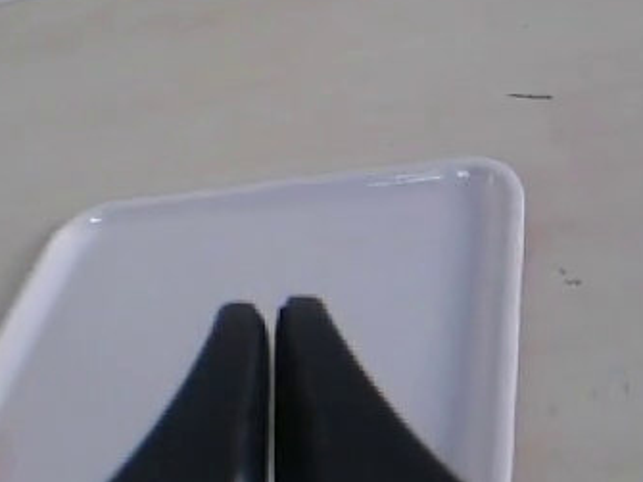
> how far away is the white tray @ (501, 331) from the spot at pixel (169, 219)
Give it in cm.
20.7
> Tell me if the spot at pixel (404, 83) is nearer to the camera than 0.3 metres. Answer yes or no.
No
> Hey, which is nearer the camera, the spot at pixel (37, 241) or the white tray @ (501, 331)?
white tray @ (501, 331)
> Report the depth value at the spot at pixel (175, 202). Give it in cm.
51.0
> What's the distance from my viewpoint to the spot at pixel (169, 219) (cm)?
51.1
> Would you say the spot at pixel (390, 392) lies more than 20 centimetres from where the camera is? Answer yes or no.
Yes
